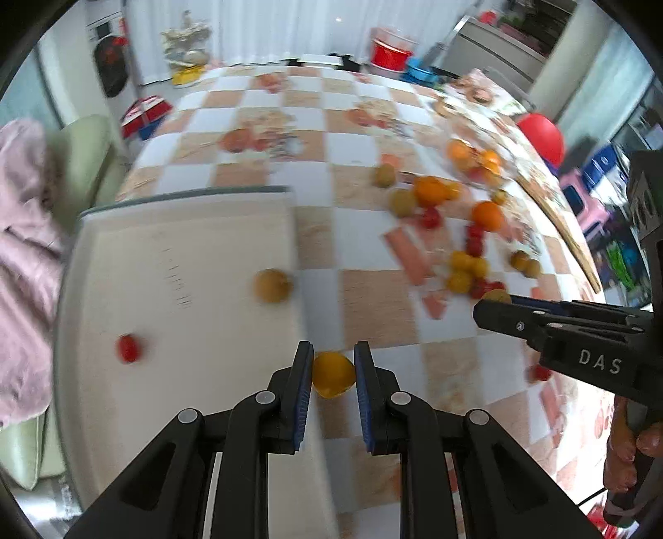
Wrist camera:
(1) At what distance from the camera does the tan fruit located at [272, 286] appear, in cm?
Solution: Estimated at 17.0 cm.
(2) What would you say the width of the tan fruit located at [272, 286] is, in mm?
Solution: I'd estimate 28 mm.
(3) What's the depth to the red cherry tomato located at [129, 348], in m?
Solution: Looks like 0.134 m.
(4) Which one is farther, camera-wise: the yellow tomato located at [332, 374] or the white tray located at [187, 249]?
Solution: That's the white tray.
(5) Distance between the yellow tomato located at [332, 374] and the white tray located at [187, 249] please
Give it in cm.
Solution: Around 16.1 cm, point to point.
